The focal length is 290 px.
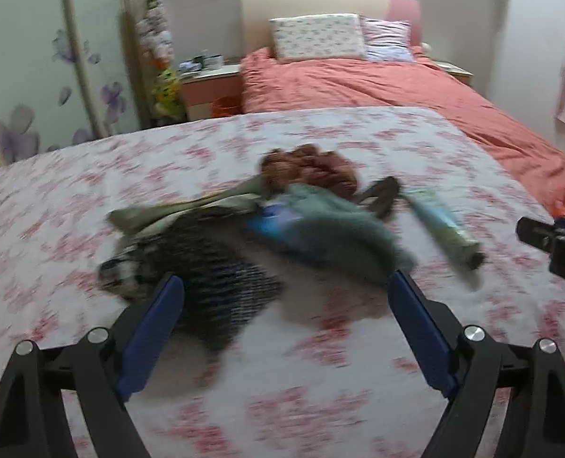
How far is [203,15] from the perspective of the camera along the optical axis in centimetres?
164.0

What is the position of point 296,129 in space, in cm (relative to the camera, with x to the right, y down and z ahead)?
(2.0, -13.9, 39.2)

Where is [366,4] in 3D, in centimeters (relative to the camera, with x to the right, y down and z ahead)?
(64.0, -169.7, 165.7)

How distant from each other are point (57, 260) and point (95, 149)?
247 millimetres

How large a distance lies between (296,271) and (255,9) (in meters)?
2.12

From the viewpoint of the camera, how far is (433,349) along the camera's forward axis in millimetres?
72

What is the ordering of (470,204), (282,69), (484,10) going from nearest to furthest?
(470,204), (282,69), (484,10)

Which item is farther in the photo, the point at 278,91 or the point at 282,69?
the point at 282,69

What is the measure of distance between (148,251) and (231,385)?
93mm

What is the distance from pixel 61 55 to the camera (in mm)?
889

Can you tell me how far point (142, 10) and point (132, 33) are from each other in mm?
201

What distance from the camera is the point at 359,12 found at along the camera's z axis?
1690 mm

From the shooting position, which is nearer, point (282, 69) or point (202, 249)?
point (202, 249)

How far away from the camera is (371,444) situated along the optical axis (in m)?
0.12

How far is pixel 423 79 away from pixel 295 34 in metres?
0.91

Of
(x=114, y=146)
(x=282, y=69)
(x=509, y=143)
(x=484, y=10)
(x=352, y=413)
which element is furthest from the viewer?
(x=484, y=10)

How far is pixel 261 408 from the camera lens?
14.5 cm

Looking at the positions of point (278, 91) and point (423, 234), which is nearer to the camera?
point (423, 234)

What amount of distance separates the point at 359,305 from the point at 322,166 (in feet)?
0.46

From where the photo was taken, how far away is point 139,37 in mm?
1523

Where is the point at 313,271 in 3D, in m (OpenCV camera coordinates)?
(0.023, 0.032, 0.217)

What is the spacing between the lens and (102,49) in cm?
124.5

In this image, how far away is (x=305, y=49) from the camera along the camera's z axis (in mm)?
1683
